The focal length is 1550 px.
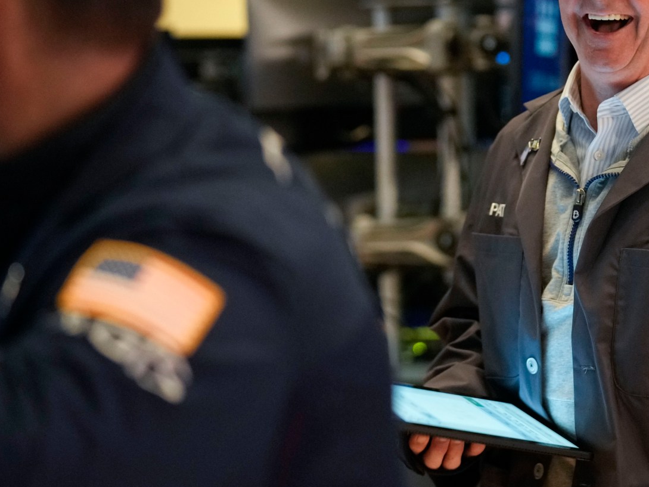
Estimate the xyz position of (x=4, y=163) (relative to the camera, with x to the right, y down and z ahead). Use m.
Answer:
(-0.22, -0.05, 1.07)

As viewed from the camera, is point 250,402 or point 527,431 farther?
point 527,431

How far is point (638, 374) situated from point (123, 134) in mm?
1087

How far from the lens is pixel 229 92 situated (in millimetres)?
5915

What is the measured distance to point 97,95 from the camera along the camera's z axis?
108 centimetres

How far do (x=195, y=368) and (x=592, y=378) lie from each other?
3.85ft

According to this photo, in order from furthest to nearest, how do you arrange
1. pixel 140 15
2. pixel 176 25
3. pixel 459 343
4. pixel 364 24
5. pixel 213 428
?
pixel 176 25
pixel 364 24
pixel 459 343
pixel 140 15
pixel 213 428

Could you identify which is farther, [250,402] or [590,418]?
[590,418]

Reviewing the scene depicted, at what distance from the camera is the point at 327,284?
1013mm

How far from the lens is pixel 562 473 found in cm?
207

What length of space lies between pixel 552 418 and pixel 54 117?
118 centimetres

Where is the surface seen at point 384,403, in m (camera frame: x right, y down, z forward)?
(0.04, 0.11, 1.06)

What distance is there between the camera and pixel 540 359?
2110 millimetres

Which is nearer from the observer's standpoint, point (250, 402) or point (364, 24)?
point (250, 402)

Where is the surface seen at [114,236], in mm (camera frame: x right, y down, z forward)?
(-133, -5, 997)

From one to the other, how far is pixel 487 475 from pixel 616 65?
1.99 ft

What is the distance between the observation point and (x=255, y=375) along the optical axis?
3.09 feet

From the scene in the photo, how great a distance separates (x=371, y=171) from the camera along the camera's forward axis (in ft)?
17.8

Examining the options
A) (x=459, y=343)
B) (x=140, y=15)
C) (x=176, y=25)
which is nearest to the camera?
(x=140, y=15)

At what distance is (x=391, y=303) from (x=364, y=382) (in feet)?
11.8

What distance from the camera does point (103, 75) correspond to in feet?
3.55

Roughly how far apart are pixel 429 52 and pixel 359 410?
11.2ft

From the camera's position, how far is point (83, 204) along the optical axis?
1.05 metres
